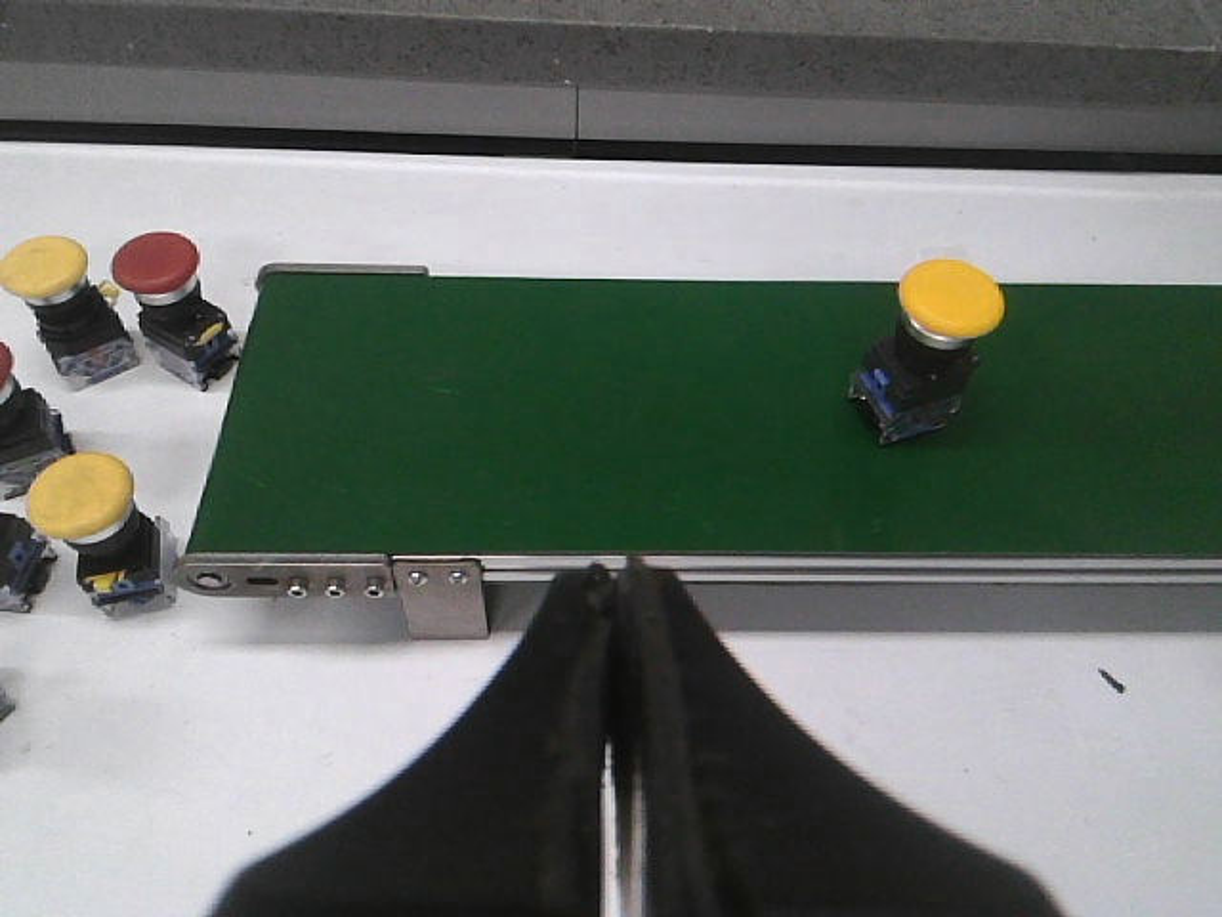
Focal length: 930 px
### how wide would u say the yellow button located at x=948, y=295 is
No need to be exact.
4 centimeters

### Which object, the red button located at x=155, y=262 or the yellow button located at x=948, y=295, has more distance to the camera?
1) the red button 2) the yellow button
1)

